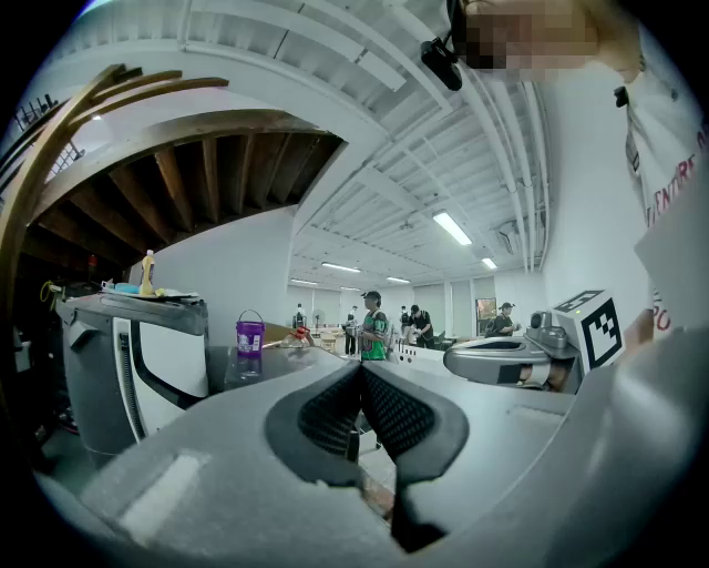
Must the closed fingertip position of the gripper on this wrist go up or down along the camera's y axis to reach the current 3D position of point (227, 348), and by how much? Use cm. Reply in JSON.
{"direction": "down", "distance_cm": 70.3}

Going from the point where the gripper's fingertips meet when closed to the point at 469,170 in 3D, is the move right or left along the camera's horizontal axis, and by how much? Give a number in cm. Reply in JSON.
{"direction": "right", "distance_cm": 119.7}

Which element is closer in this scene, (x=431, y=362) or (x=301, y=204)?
(x=301, y=204)

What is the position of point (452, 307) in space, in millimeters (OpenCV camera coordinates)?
(3231, 953, 5137)

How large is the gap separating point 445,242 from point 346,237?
204.5 centimetres

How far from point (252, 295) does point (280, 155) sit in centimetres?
145.3

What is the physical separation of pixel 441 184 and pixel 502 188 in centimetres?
96.3

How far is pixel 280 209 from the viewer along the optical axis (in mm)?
1977

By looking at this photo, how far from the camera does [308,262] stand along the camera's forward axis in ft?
15.230

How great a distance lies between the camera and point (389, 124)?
0.939m

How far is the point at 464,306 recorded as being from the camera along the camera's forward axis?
4.911 m

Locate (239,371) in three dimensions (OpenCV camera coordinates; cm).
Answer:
(-46.9, 36.9, 54.5)

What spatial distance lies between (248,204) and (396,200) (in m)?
1.735

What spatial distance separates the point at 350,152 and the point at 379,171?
568mm

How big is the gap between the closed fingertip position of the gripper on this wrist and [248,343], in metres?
0.918

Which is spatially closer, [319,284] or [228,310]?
[228,310]

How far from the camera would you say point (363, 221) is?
8.904ft

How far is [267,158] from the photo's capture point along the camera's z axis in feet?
3.459

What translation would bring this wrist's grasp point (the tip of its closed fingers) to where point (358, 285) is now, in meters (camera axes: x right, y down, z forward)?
(0.062, 0.157, 5.653)

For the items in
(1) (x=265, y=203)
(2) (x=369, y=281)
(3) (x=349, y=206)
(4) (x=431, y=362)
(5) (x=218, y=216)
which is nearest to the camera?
(5) (x=218, y=216)

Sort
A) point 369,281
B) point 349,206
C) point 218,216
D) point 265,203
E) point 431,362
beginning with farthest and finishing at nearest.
point 369,281, point 431,362, point 349,206, point 265,203, point 218,216

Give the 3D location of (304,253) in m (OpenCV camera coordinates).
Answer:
(-1.379, -0.689, 4.275)

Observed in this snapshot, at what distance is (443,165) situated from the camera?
141.9cm

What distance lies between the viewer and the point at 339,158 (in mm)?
1240

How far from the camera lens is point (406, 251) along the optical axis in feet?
12.362

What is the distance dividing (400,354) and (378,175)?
3.233 metres

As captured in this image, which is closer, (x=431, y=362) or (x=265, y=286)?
(x=265, y=286)
